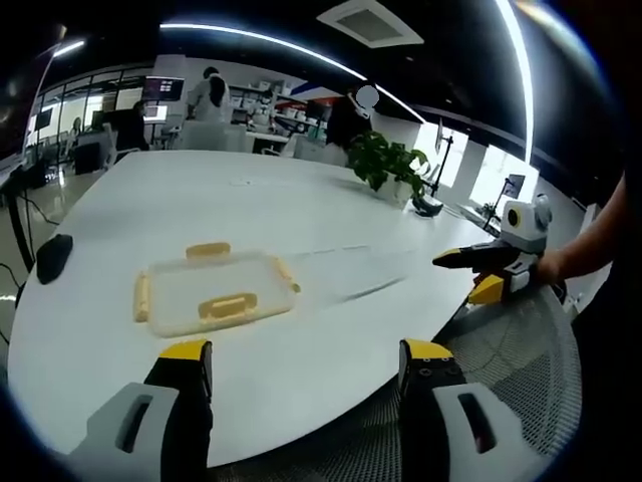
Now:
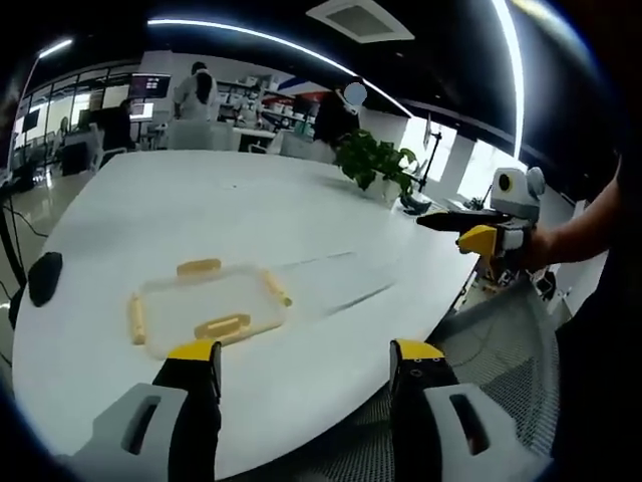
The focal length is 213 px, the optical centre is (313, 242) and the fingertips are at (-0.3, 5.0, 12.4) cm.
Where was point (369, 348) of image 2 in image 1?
[379, 340]
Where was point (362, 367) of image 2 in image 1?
[371, 357]
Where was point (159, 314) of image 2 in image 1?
[165, 292]
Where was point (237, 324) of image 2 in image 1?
[242, 305]
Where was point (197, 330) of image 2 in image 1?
[201, 307]
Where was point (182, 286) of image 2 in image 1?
[190, 269]
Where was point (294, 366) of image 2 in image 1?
[300, 351]
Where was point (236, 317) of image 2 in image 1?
[242, 297]
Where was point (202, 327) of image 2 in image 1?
[206, 304]
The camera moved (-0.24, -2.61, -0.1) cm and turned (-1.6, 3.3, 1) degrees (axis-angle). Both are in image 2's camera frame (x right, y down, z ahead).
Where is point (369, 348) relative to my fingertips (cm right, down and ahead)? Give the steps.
Same point in image 1: (379, 340)
Lens distortion: too large to triangulate
Estimated depth ~ 24.0 cm
Right of the camera ~ 7.1 cm
Down from the camera ~ 13.5 cm
From the fingertips = (right, down, depth) - fingertips = (7.1, 13.5, 24.0) - (-0.3, 5.0, 12.4) = (7.4, 8.5, 11.6) cm
Between the fingers? no
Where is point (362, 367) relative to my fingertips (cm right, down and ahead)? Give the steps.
Same point in image 1: (371, 357)
Lens distortion: too large to triangulate
Estimated depth ~ 21.4 cm
Right of the camera ~ 5.8 cm
Down from the camera ~ 14.5 cm
From the fingertips = (right, down, depth) - fingertips = (5.8, 14.5, 21.4) - (-0.3, 5.0, 12.4) = (6.1, 9.5, 9.0) cm
Between the fingers? no
